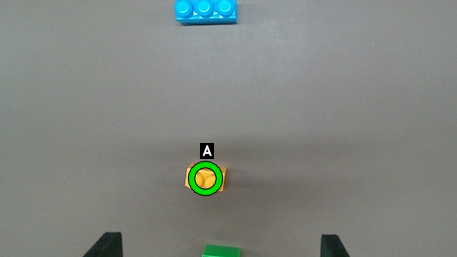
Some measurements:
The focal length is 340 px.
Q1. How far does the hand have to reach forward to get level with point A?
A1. Around 37.9 centimeters

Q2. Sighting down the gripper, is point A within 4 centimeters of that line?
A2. No

